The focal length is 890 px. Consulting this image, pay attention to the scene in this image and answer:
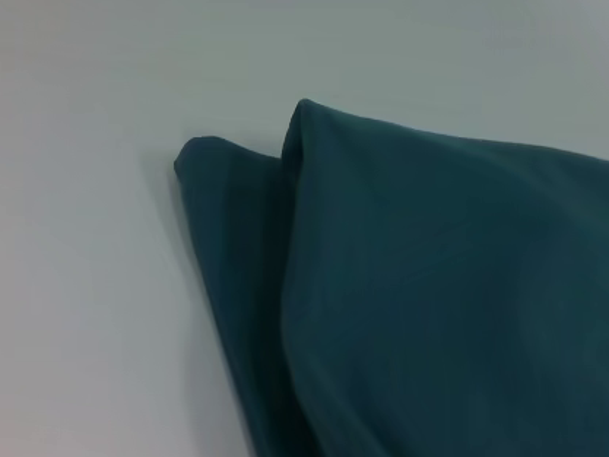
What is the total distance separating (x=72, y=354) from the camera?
0.245 m

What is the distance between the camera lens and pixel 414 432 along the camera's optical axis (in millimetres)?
254

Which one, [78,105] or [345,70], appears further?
[345,70]

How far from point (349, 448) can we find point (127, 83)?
0.183 metres

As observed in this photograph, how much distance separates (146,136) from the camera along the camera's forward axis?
1.089ft

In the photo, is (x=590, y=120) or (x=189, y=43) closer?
(x=189, y=43)

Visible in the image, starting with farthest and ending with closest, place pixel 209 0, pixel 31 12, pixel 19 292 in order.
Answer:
pixel 209 0 → pixel 31 12 → pixel 19 292

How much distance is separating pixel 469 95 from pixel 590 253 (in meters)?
0.126

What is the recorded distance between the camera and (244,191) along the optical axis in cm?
31.9

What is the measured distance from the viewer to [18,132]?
0.310 meters

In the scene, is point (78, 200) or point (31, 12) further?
point (31, 12)

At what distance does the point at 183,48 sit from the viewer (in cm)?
39.0

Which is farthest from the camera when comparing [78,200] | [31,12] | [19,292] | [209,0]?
[209,0]

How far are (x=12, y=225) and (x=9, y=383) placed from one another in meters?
0.061

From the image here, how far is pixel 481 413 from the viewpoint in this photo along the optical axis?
27.0cm

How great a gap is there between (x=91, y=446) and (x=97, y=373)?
2.3 cm

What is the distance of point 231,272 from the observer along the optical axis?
287 mm

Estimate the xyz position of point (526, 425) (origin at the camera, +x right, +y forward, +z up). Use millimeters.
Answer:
(66, 272, -59)

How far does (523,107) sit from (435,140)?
0.099 m

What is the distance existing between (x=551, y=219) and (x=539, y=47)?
201 millimetres

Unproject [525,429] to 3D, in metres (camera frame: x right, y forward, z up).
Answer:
(0.066, 0.271, -0.060)

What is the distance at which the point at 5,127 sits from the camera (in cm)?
30.9

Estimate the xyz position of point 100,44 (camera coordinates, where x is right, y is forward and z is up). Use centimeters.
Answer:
(-8.6, 37.1, 7.8)
